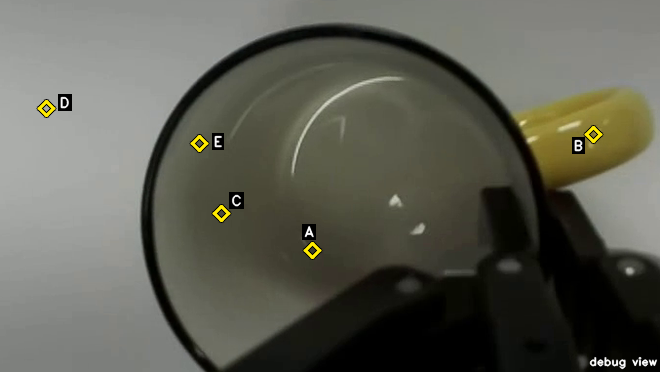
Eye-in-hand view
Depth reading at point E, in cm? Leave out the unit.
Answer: 18.8
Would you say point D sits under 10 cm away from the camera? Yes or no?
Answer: no
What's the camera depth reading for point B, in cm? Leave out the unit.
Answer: 17.1
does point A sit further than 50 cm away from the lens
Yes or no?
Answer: no
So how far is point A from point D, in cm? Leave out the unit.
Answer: 10.9
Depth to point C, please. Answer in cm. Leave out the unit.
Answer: 19.9
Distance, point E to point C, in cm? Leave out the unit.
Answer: 2.2
